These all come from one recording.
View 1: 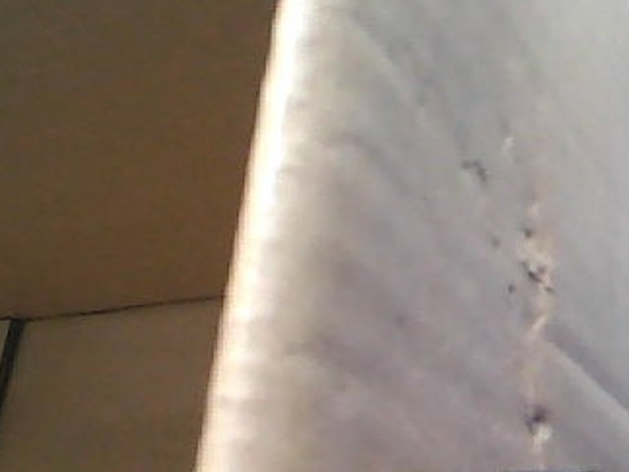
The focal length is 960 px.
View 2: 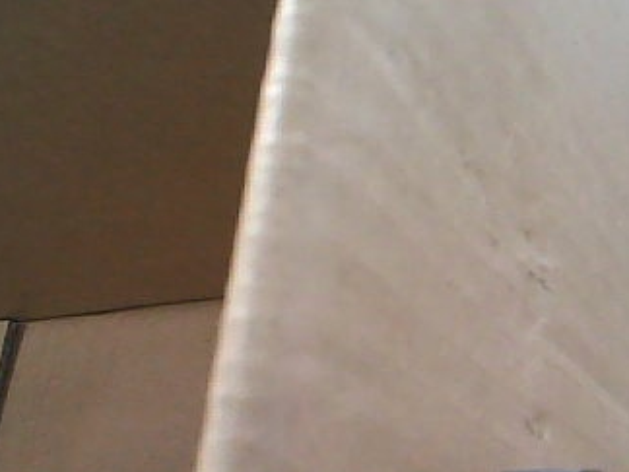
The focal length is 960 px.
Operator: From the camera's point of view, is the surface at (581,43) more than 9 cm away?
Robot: yes
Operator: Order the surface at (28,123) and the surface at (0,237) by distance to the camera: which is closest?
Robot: surface at (28,123)
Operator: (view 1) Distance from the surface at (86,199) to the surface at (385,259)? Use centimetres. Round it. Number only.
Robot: 25
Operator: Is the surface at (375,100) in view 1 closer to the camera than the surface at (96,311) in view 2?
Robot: yes
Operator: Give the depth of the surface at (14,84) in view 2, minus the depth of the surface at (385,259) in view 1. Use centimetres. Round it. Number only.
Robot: 19
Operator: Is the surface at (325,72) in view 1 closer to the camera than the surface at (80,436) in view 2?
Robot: yes
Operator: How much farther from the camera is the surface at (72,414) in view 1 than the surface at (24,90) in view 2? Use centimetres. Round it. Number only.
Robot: 12
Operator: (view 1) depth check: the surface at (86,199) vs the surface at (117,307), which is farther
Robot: surface at (117,307)
